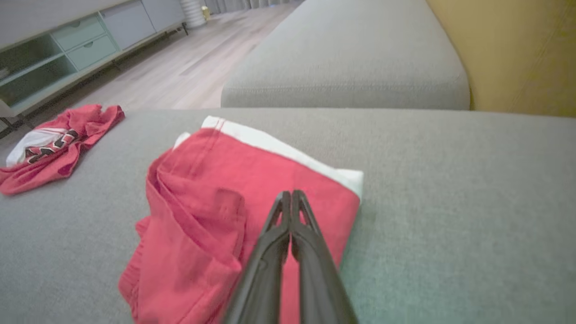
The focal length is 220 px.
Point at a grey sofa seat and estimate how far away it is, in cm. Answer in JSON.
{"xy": [361, 53], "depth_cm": 47.3}
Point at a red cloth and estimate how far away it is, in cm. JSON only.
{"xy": [84, 120], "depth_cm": 37.5}
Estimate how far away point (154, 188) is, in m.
0.154
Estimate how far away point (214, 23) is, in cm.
288.7
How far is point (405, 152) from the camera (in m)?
0.224
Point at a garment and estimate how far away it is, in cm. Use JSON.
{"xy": [218, 177], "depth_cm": 17.4}
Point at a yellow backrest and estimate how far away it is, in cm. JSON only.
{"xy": [513, 35], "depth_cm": 32.0}
